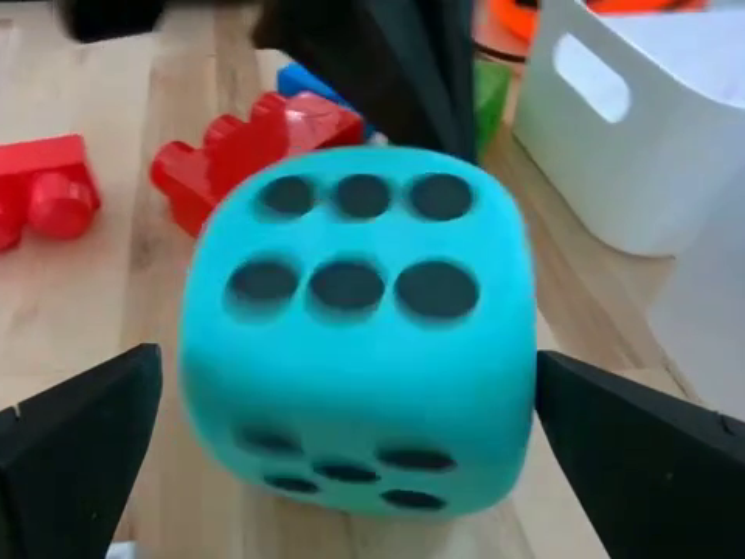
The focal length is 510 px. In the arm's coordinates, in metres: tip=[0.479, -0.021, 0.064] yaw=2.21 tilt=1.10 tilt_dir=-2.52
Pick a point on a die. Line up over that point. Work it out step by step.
Die: at (357, 328)
Spot straight below the gripper: (351, 367)
Error right in the picture ≈ 0.000 m
Error up in the picture ≈ 0.002 m
Picture right, in the arm's axes = (cos(yaw), sin(yaw)) = (cos(2.21), sin(2.21)) = (-0.597, 0.803)
Picture up, in the arm's axes = (-sin(yaw), cos(yaw)) = (-0.803, -0.597)
Move = error right * picture right + error up * picture up = 0.000 * (-0.597, 0.803) + 0.002 * (-0.803, -0.597) = (-0.002, -0.001) m
Goal = tip + move = (0.479, -0.021) + (-0.002, -0.001) = (0.477, -0.022) m
Length of the move = sqrt((-0.002)^2 + (-0.001)^2) = 0.002 m
Lined up before the move (within 0.02 m)? 0.002 < 0.02, so yes
